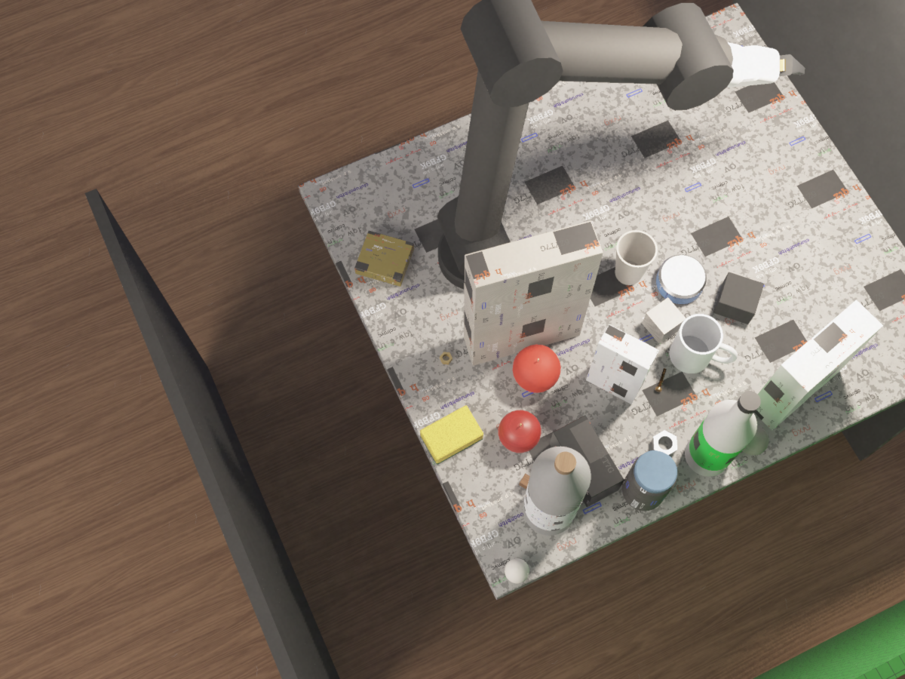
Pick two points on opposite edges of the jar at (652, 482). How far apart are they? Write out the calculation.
True size ≈ 6.9 cm
Opposite edges: (630, 467), (668, 493)
Size in the image = √((668 - 630)² + (493 - 467)²) = 46 px
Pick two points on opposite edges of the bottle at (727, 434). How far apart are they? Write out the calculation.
True size ≈ 7.3 cm
Opposite edges: (706, 416), (743, 447)
Size in the image = √((743 - 706)² + (447 - 416)²) = 48 px
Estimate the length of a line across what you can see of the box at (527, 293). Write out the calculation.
True size ≈ 21.7 cm
Opposite edges: (463, 311), (596, 275)
Size in the image = √((596 - 463)² + (311 - 275)²) = 138 px
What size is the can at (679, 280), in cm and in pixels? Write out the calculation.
True size ≈ 9.0 cm
Opposite edges: (670, 300), (692, 257)
Size in the image = √((692 - 670)² + (300 - 257)²) = 48 px
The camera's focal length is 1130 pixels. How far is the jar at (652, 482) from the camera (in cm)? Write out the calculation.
Depth = focal length · true size / size in the image = 1130 · 6.9 / 46 = 169.5 cm
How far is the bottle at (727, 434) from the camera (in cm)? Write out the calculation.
Depth = focal length · true size / size in the image = 1130 · 7.3 / 48 = 171.9 cm
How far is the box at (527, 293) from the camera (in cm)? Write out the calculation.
Depth = focal length · true size / size in the image = 1130 · 21.7 / 138 = 177.7 cm
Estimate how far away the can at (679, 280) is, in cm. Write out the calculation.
Depth = focal length · true size / size in the image = 1130 · 9.0 / 48 = 211.9 cm
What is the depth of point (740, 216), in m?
2.07
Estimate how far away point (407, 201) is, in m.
2.08
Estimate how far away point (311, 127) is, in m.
2.90
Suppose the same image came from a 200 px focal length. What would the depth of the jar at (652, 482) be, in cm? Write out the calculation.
Depth = focal length · true size / size in the image = 200 · 6.9 / 46 = 30.0 cm
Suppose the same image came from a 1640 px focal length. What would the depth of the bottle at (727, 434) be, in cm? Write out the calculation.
Depth = focal length · true size / size in the image = 1640 · 7.3 / 48 = 249.4 cm
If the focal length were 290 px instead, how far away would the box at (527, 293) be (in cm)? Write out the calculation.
Depth = focal length · true size / size in the image = 290 · 21.7 / 138 = 45.6 cm
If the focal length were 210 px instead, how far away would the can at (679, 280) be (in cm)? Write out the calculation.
Depth = focal length · true size / size in the image = 210 · 9.0 / 48 = 39.4 cm
